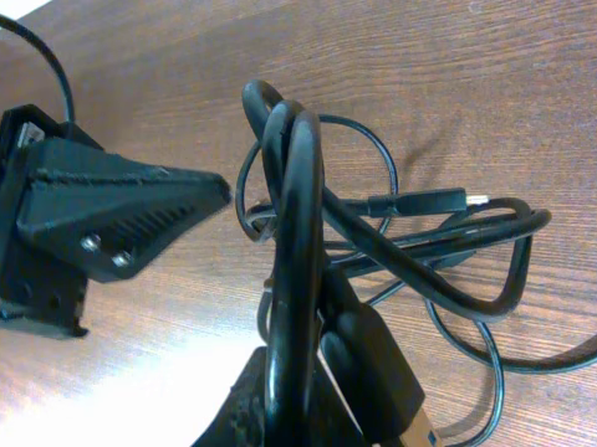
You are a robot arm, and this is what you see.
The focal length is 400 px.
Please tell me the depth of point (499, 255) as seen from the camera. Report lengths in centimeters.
about 28.4 cm
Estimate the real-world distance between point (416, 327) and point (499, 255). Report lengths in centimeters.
about 8.1 cm
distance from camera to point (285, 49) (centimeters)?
about 39.7 cm
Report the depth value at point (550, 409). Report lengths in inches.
about 10.3 in
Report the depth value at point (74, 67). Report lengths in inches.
about 24.2 in
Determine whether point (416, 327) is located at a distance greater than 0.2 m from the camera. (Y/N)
Y
